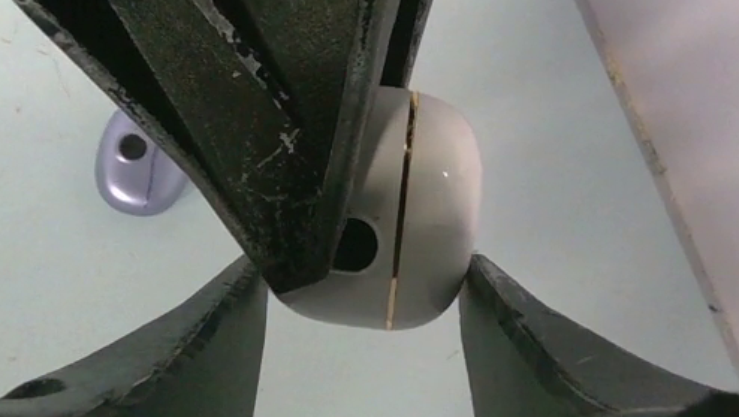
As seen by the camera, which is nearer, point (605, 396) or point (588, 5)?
point (605, 396)

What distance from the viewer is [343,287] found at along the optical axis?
128 millimetres

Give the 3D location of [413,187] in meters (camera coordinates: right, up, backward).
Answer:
(0.008, 0.004, -0.117)

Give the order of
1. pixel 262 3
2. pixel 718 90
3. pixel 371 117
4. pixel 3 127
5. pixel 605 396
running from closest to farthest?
pixel 605 396
pixel 262 3
pixel 371 117
pixel 3 127
pixel 718 90

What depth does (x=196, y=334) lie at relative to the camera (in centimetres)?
9.6

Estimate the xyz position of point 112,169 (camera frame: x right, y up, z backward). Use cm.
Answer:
(-13.2, 2.0, -32.8)

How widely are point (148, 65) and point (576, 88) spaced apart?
460 millimetres

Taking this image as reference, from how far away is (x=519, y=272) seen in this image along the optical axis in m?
0.46

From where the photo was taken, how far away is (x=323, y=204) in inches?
4.30

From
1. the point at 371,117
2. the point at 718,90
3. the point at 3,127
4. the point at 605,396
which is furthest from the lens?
the point at 718,90

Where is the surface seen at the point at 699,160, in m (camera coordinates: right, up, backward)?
(0.265, 0.039, -0.517)

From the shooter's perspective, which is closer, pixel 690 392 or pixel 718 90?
pixel 690 392

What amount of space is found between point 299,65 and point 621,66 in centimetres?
50.8

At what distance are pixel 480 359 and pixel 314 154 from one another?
4.9cm

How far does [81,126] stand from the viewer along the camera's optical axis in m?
0.35

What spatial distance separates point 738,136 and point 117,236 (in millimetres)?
443

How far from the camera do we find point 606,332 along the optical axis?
0.48m

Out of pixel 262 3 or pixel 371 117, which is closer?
pixel 262 3

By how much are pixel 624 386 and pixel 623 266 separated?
454 mm

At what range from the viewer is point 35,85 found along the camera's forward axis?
0.34 meters

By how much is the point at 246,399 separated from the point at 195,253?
9.92 inches

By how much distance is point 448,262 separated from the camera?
0.13 meters

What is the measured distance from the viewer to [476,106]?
18.26 inches
